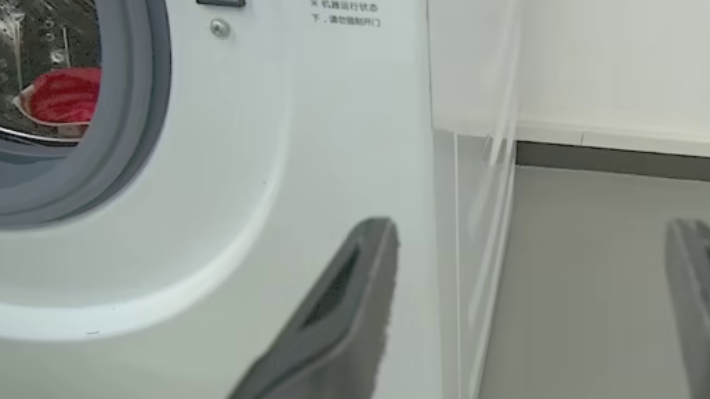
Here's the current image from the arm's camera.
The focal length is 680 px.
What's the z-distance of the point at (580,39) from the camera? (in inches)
roughly 34.1 inches

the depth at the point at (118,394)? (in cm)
roughly 52.8 centimetres

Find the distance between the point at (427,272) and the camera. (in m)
roughly 0.374 metres

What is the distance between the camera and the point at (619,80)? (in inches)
roughly 34.8 inches

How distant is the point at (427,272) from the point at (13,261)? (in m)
roughly 0.284 metres

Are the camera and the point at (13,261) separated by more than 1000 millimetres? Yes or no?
no

